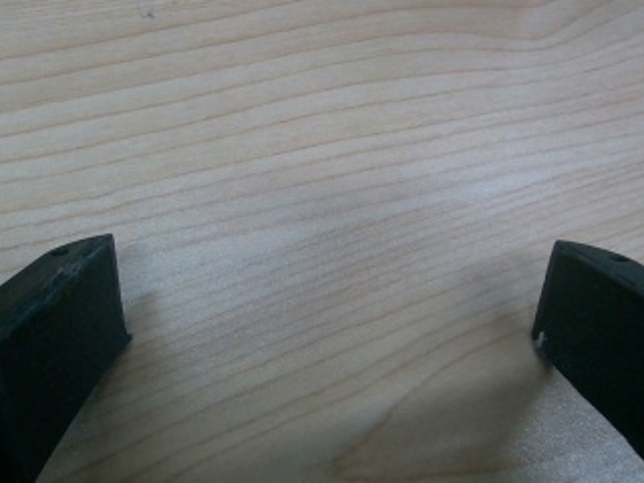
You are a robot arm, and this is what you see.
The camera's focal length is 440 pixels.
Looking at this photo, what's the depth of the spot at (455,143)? From the viewpoint of this photo, the spot at (455,143) is 12.4 cm away.
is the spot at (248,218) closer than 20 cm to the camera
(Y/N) Y
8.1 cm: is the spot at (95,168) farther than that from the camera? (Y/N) Y
